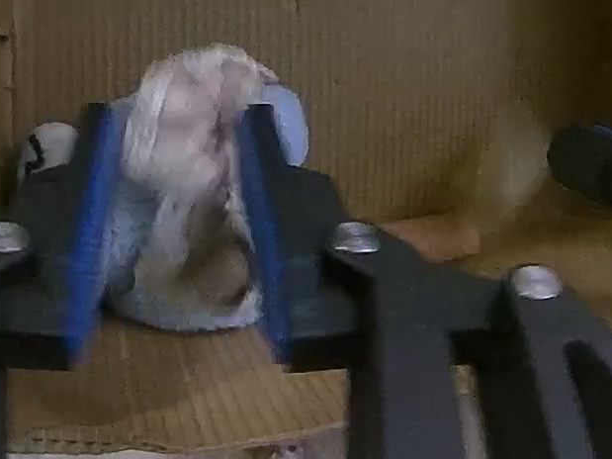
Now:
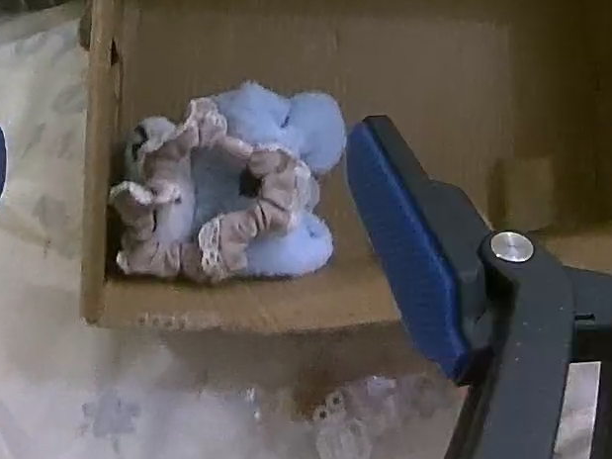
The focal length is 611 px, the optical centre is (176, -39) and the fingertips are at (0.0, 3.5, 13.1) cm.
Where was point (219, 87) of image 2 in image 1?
[140, 64]
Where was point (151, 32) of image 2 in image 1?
out of view
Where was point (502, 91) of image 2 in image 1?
[496, 60]
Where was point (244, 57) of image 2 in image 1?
[174, 24]
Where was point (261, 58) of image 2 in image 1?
[196, 25]
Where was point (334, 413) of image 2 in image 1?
out of view
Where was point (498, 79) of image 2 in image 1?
[492, 45]
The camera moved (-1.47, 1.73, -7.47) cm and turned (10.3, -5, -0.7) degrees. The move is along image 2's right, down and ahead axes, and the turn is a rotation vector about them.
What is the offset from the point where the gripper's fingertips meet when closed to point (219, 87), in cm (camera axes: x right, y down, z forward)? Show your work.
In image 1: (140, 64)
Lens distortion: small
Corrected for the turn = (140, 64) rotated by (-10.3, 5, 0.7) degrees = (191, 181)
Shift in y = 181 − 87 = 94 px
Pixels from centre = 181 − (-39) = 220 px
Depth = (focal length × move down − pixels from centre × move ahead) / shift = (611 × 1.73 − 220 × (-7.47)) / 94 = (1057.03 − (-1643.4)) / 94 = 2700.43 / 94 = 28.7 cm
Right of the camera = (x − centre x) × depth / focal length = (219 − 176) × 28.7 / 611 = 2.0 cm
Down from the camera = (y − centre y) × depth / focal length = (87 − (-39)) × 28.7 / 611 = 5.9 cm
From the fingertips = (right, down, depth) − fingertips = (2.0, 5.9, 28.7) − (0.0, 3.5, 13.1) = (2.0, 2.4, 15.6) cm
Would the fingertips close on that exact spot? no
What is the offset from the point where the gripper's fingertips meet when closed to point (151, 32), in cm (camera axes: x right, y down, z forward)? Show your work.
In image 1: out of view, so can't triangulate
Depth ≈ 28.9 cm
Right of the camera = (x − centre x) × depth / focal length = (151 − 176) × 28.9 / 611 = -1.2 cm
Down from the camera = (y − centre y) × depth / focal length = (32 − (-39)) × 28.9 / 611 = 3.4 cm
From the fingertips = (right, down, depth) − fingertips = (-1.2, 3.4, 28.9) − (0.0, 3.5, 13.1) = (-1.2, -0.1, 15.8) cm
Would the fingertips close on that exact spot? no
